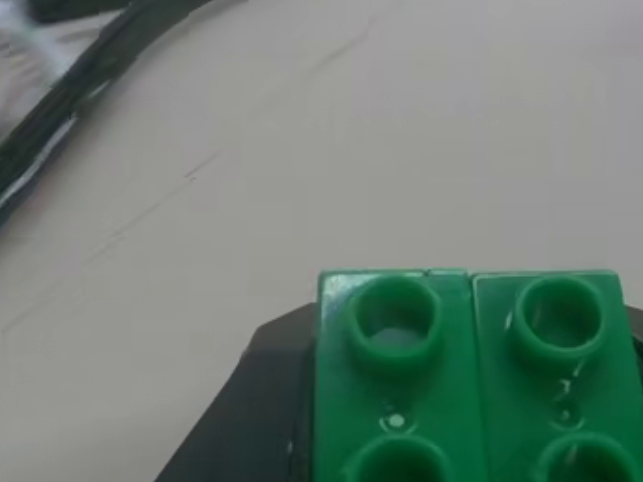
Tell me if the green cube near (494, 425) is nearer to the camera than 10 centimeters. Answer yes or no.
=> yes
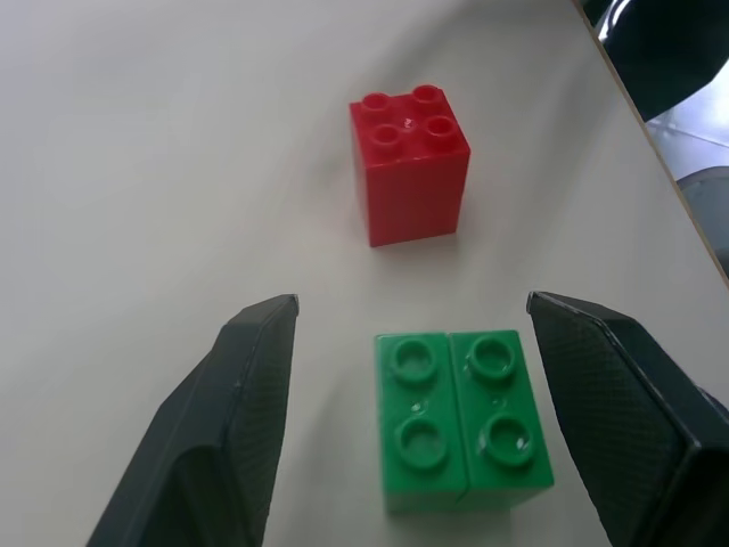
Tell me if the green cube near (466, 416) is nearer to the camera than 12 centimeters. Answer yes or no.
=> yes
